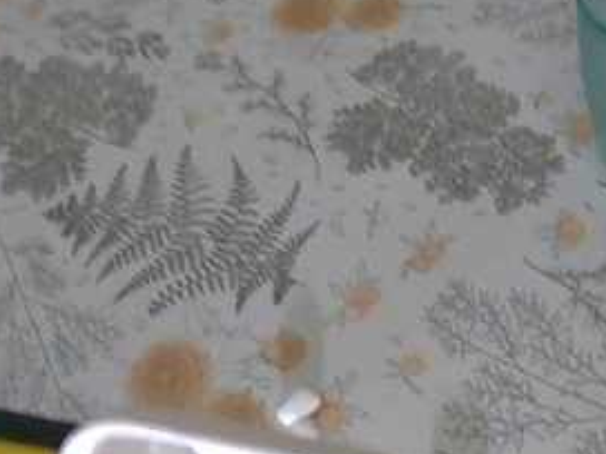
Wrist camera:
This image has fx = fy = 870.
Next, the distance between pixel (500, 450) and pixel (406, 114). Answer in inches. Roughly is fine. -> ~7 in
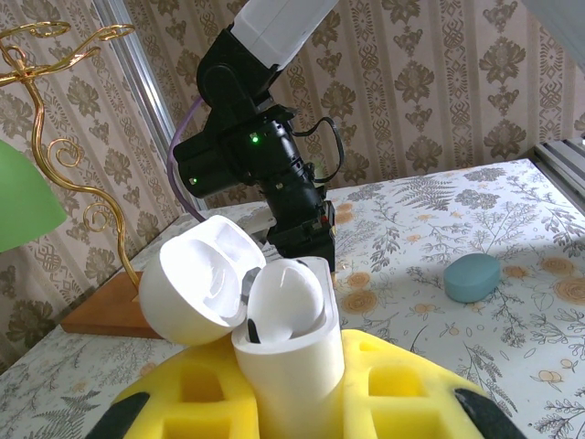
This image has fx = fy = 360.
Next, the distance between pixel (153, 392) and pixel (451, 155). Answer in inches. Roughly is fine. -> ~28 in
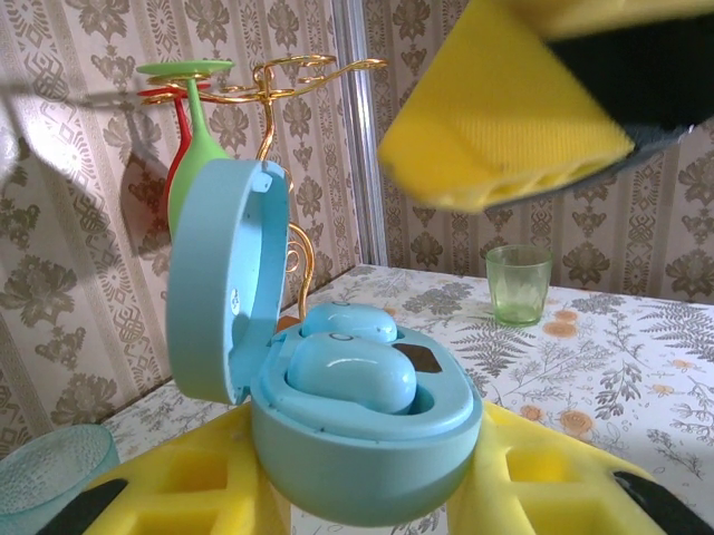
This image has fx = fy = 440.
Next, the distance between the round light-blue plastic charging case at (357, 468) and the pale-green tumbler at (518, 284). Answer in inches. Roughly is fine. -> ~21 in
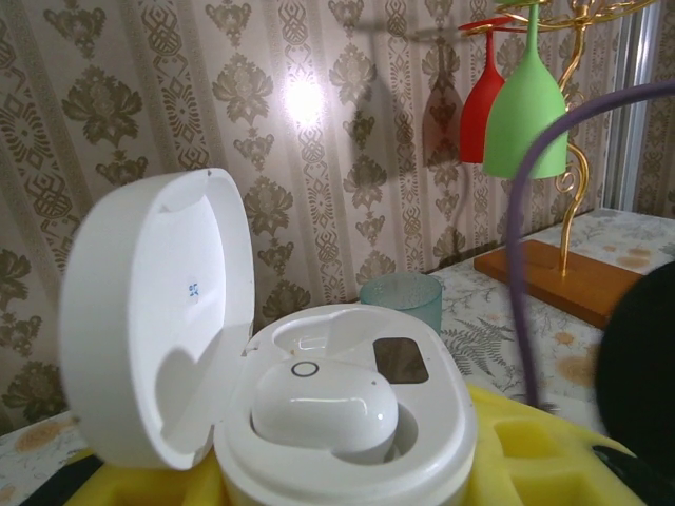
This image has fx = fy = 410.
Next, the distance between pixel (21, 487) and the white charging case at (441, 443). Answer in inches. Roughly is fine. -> ~18 in
